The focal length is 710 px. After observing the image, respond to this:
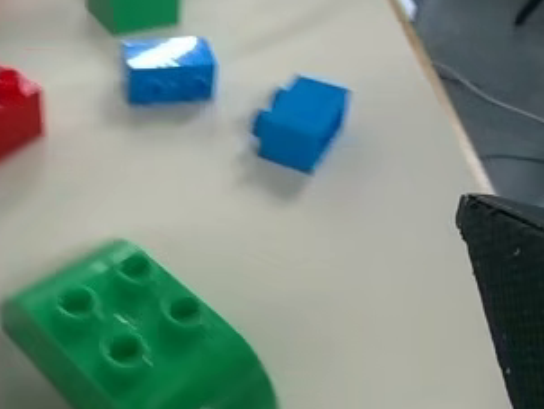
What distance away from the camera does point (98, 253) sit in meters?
0.163

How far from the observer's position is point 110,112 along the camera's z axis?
0.784 feet

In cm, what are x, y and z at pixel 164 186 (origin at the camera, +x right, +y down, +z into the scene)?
(-3.2, -0.5, 21.1)

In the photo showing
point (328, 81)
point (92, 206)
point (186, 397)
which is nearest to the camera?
point (186, 397)

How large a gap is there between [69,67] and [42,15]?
49 mm

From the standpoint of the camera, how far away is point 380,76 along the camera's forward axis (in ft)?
0.894

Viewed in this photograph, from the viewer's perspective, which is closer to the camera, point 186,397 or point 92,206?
point 186,397

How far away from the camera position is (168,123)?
23.7 centimetres

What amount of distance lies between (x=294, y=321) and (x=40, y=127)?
0.106 meters

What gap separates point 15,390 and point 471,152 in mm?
160

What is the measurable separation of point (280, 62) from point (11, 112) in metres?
0.111

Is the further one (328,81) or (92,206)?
(328,81)

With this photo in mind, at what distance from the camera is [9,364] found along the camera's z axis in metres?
0.156

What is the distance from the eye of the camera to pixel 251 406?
143 millimetres

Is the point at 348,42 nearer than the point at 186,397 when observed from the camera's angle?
No

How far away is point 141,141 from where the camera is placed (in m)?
0.228

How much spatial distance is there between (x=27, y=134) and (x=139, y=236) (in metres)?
0.057

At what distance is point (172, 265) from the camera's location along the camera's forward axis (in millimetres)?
185

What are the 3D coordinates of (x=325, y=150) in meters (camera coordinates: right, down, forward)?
(0.016, -0.017, 0.229)

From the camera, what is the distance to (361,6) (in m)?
0.318

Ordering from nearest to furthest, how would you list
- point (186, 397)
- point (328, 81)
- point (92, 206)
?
point (186, 397)
point (92, 206)
point (328, 81)

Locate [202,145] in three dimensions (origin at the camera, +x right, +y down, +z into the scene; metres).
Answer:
(-0.023, -0.019, 0.229)

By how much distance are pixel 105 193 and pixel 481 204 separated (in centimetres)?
12.8
